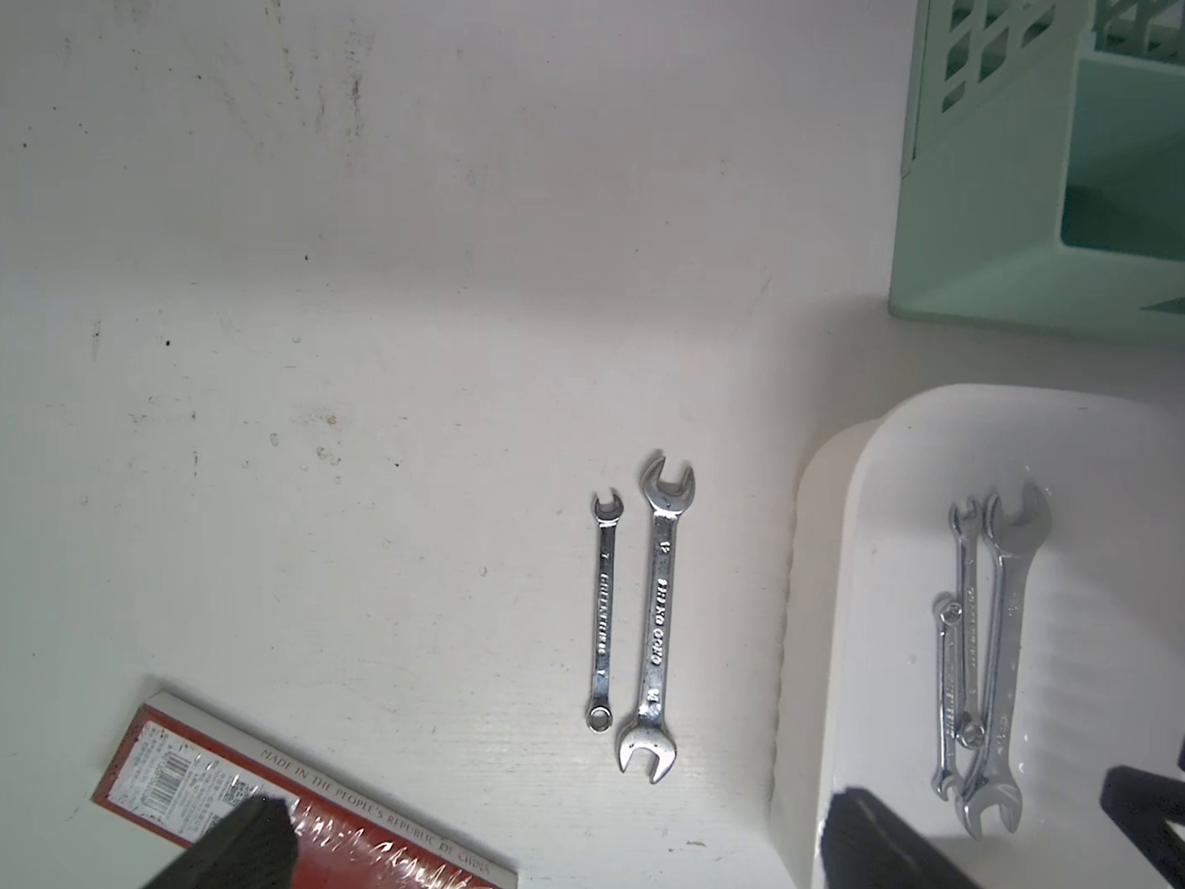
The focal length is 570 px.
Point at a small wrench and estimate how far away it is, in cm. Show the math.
Position in the image: (608, 513)
Opposite edges: (600, 732), (607, 507)
Size in the image = √((607 - 600)² + (732 - 507)²) = 225 px
Physical size ≈ 10.6 cm
Depth = focal length × physical size / size in the image = 570 × 10.6 / 225 = 26.9 cm
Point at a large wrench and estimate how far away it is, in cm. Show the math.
Position in the image: (669, 499)
Opposite edges: (647, 750), (669, 487)
Size in the image = √((669 - 647)² + (750 - 487)²) = 264 px
Physical size ≈ 12.4 cm
Depth = focal length × physical size / size in the image = 570 × 12.4 / 264 = 26.8 cm
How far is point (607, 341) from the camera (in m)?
0.275
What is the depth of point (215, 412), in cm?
26.3
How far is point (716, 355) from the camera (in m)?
0.280
